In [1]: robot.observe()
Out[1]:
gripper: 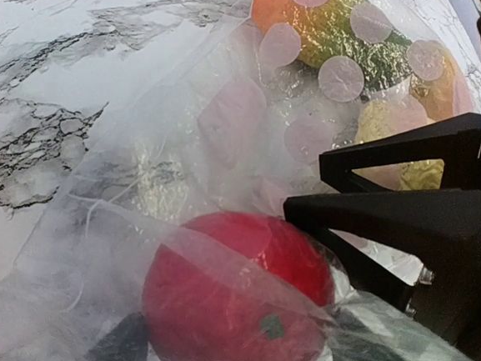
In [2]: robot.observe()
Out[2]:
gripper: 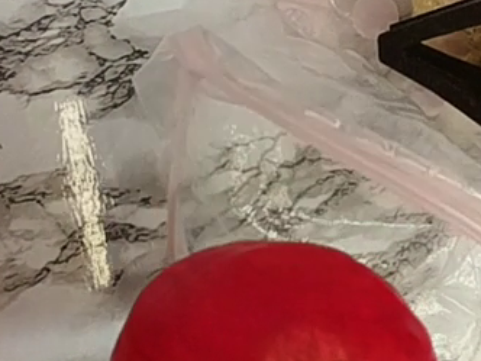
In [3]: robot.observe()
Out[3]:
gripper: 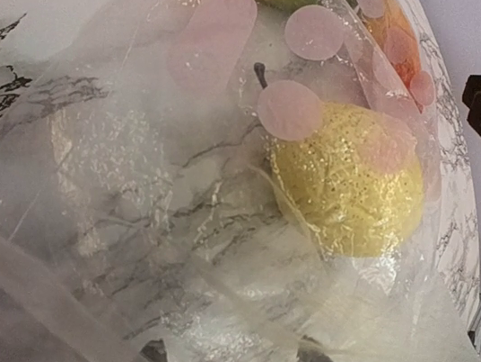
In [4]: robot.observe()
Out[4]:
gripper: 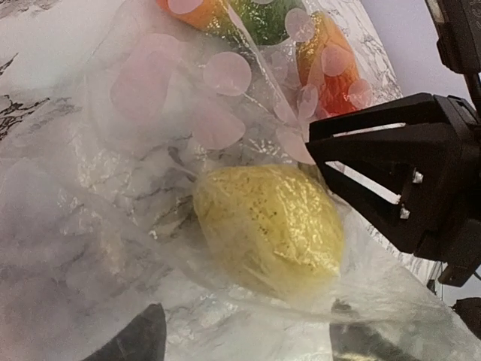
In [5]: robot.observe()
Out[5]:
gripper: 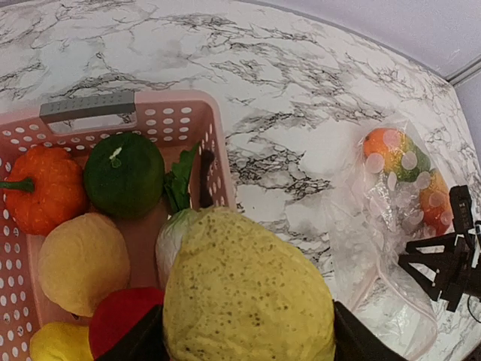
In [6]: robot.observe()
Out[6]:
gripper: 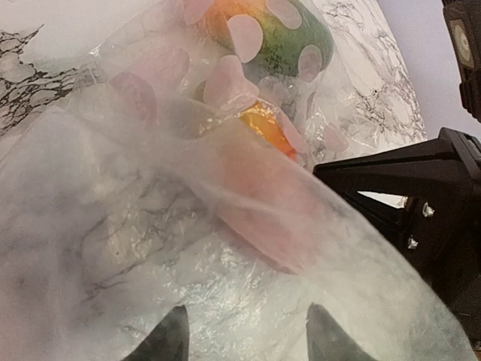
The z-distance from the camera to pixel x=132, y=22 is 0.127 m.
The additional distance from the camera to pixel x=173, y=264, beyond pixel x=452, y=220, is 0.047 m.
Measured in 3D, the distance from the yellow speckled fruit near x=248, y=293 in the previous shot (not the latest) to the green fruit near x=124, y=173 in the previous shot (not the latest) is 0.155 m.
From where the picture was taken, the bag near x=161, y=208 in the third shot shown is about 0.125 m away.
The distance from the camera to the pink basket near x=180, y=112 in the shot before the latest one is 0.199 m.
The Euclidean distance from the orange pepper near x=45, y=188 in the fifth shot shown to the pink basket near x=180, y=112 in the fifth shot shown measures 0.129 m.
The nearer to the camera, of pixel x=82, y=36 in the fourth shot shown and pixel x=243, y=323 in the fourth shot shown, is pixel x=82, y=36 in the fourth shot shown.
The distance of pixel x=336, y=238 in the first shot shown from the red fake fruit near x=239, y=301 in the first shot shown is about 0.047 m.
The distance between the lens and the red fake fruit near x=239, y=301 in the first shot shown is 0.087 m.
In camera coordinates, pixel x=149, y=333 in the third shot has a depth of 0.113 m.
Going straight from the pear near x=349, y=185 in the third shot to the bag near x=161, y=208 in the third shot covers 0.082 m.
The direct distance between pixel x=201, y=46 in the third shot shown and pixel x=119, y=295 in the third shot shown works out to 0.126 m.
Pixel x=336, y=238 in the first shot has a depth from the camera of 0.107 m.
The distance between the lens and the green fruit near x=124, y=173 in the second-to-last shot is 0.184 m.
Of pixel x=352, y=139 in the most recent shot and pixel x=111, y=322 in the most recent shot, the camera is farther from pixel x=352, y=139 in the most recent shot.
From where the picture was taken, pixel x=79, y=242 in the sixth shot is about 0.104 m away.
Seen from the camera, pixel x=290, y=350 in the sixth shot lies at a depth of 0.169 m.
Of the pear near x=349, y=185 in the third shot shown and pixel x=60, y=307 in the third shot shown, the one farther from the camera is the pear near x=349, y=185 in the third shot shown.
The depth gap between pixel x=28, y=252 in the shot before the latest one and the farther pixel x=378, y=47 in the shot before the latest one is 0.257 m.
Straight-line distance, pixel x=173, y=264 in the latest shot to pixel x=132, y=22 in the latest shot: 0.148 m.
